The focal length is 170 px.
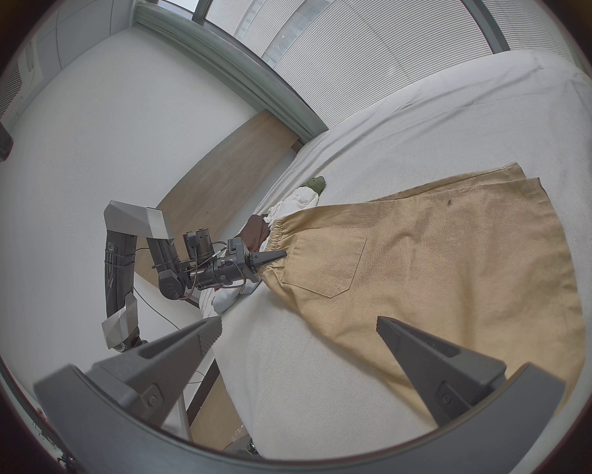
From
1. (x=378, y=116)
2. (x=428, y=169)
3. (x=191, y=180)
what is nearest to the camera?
(x=428, y=169)

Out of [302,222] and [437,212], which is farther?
[302,222]

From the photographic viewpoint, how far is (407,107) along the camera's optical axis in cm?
42.8

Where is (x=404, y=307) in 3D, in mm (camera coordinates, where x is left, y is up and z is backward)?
(-113, -74, -147)

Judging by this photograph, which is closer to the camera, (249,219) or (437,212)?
(437,212)

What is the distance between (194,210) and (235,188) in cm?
28.8

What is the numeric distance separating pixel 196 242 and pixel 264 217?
1.253 ft

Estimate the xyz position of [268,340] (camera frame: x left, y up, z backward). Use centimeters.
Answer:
(5.2, -19.4, -28.3)

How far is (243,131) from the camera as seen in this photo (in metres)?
1.076

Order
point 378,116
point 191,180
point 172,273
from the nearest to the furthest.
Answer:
point 172,273 → point 378,116 → point 191,180

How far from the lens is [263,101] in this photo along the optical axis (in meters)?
1.105

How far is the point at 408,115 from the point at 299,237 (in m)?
0.518

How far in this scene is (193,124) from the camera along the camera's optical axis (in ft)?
3.010

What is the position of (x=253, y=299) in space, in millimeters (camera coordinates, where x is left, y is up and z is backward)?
(112, -164, -416)

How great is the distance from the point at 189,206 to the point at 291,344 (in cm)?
94.2

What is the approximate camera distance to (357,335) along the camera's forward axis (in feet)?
0.524

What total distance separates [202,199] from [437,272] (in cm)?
107.7

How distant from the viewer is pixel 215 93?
39.25 inches

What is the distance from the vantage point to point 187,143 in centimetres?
90.0

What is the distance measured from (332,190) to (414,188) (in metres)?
0.253

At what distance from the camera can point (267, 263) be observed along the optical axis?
0.340 meters

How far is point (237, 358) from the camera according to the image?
30.8cm
